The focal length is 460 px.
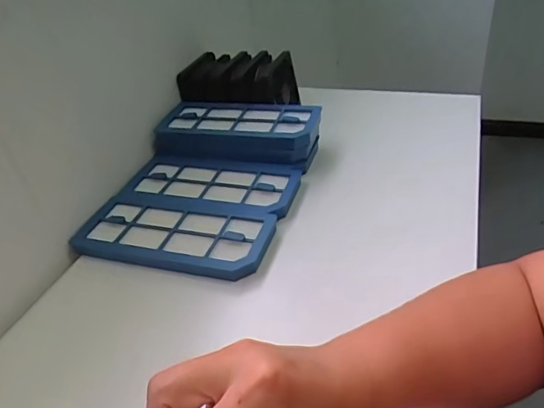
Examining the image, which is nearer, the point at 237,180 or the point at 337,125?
the point at 237,180

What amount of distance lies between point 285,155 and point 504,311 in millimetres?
320

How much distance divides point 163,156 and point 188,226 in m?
0.158

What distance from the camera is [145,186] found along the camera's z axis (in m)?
0.583

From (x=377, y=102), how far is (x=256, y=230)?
1.199 feet

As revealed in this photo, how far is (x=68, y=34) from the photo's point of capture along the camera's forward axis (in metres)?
0.725

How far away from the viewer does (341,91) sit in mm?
765

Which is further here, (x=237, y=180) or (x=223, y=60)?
(x=223, y=60)

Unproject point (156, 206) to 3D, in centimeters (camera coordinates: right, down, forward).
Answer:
(-13.2, 0.3, 53.2)

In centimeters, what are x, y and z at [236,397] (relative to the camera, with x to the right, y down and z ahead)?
(-1.5, 8.4, 19.8)

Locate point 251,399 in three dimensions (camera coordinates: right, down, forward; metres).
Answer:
(-0.009, 0.084, 0.197)

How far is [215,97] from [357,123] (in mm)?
239

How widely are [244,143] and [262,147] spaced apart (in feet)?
0.079

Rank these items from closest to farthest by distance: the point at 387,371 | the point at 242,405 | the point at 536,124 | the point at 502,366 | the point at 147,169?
the point at 242,405, the point at 387,371, the point at 502,366, the point at 147,169, the point at 536,124

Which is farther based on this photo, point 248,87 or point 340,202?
point 340,202

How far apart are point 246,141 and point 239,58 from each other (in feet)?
0.603

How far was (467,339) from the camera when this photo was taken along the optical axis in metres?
0.281

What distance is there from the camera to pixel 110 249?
0.488m

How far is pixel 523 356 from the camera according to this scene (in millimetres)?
289

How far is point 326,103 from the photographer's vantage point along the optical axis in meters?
0.784

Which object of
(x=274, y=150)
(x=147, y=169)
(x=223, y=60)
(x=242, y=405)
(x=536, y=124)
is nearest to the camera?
(x=242, y=405)

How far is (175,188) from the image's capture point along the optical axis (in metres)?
0.573

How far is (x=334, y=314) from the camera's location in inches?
31.07
